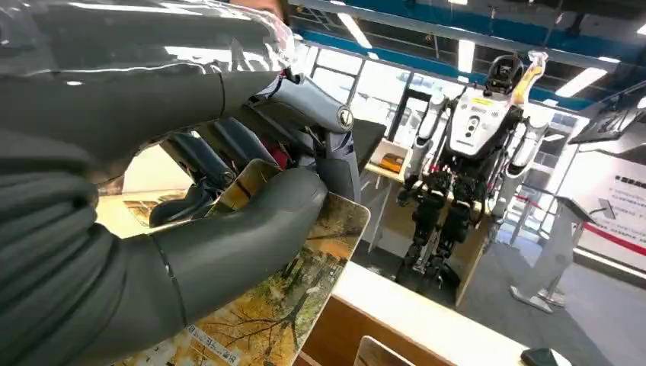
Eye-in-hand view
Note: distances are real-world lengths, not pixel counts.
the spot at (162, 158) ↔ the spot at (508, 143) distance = 72.0 inches
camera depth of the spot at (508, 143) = 71.9 inches
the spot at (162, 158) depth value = 21.6 inches
